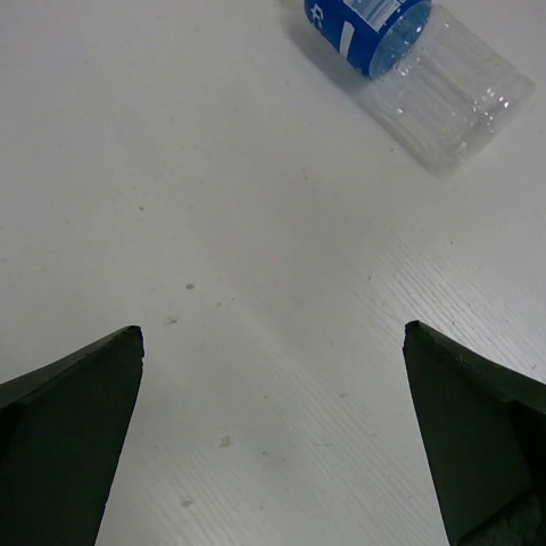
Query: How far is the bottle in front of your fingers, counting only the direction they point?
Result: about 243mm
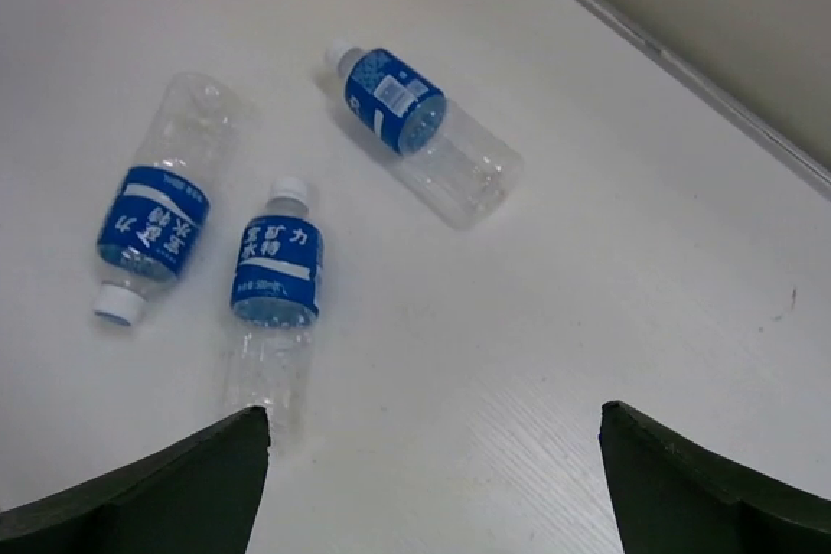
Query: How far is the blue-labelled bottle at (280, 258) in front of your fingers, counting only the direction they point?
Result: about 226mm
